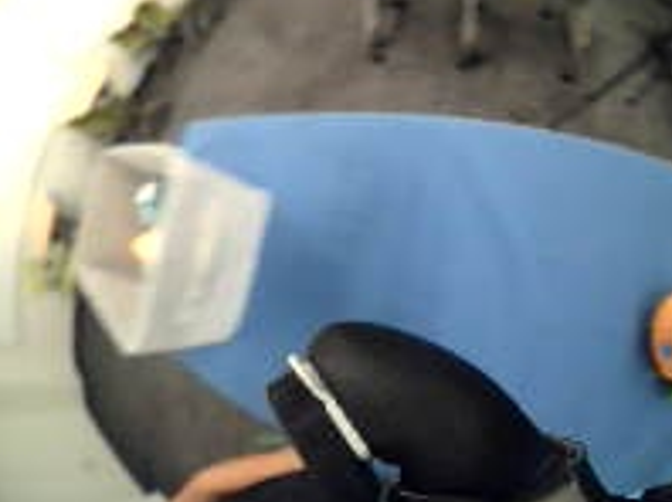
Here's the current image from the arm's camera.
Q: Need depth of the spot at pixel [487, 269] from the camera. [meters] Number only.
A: 0.267
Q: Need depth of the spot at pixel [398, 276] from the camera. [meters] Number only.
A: 0.301
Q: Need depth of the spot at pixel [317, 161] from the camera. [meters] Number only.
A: 0.344
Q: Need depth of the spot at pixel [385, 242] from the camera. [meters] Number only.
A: 0.309
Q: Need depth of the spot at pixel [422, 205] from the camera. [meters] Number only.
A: 0.293
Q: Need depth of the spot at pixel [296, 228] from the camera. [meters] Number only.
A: 0.352
